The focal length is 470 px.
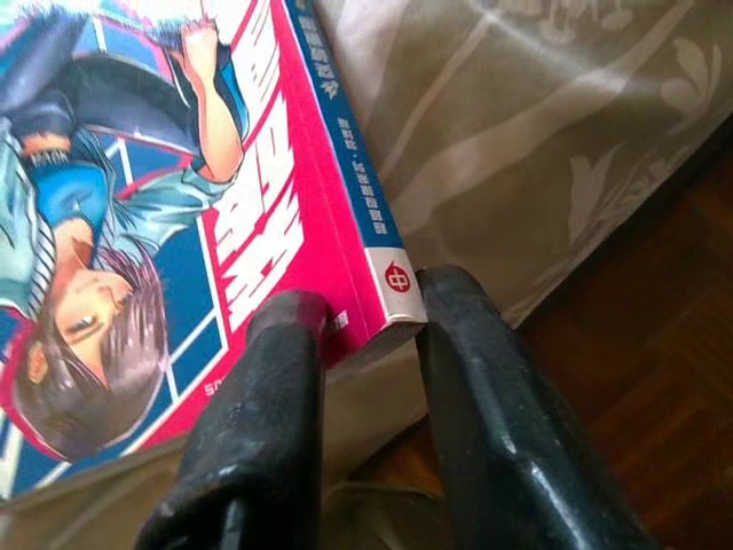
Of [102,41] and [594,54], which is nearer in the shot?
[594,54]

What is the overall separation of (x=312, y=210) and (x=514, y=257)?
0.097 meters

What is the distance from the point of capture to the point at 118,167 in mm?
175

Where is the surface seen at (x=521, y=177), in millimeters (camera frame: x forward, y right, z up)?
(156, 53, 32)

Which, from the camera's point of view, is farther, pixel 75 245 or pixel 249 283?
pixel 75 245

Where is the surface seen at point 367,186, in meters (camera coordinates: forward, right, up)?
(0.120, 0.000, 0.022)

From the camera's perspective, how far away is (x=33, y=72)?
194 mm

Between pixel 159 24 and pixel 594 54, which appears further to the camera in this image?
pixel 159 24

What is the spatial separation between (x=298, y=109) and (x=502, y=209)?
0.249 ft

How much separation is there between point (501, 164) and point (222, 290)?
9.9 centimetres

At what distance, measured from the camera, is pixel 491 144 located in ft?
0.480

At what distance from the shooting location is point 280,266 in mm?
132

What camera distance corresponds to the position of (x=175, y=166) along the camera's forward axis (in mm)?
167

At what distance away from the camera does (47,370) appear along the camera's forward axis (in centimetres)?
17.0

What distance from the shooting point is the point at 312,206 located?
12.3 cm

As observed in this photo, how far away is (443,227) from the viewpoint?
0.149 metres

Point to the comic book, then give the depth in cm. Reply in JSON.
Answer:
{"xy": [172, 228], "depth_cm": 16.2}

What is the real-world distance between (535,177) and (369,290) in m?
0.095
